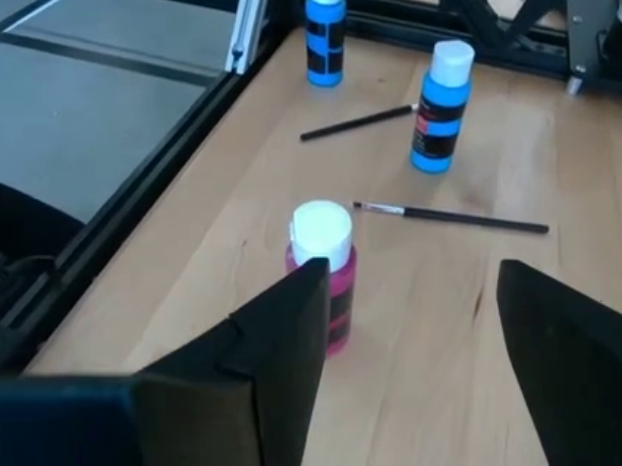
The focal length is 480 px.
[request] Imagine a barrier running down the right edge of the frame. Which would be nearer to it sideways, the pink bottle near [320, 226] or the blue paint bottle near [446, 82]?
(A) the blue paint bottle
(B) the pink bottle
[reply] (A)
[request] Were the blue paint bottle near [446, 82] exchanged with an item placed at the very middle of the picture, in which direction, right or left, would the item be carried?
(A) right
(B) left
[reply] (A)
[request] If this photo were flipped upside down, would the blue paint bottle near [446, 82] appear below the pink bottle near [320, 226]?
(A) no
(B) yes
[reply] (B)
